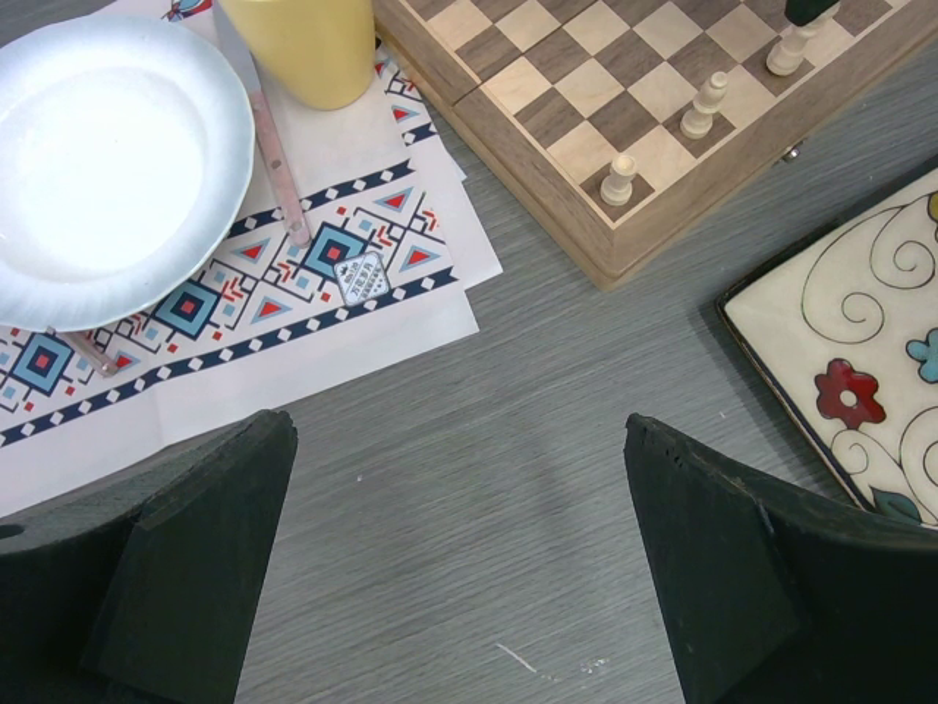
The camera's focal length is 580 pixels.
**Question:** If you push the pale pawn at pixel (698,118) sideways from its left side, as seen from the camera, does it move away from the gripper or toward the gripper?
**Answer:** Away from the gripper

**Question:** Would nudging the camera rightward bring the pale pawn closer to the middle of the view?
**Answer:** Yes

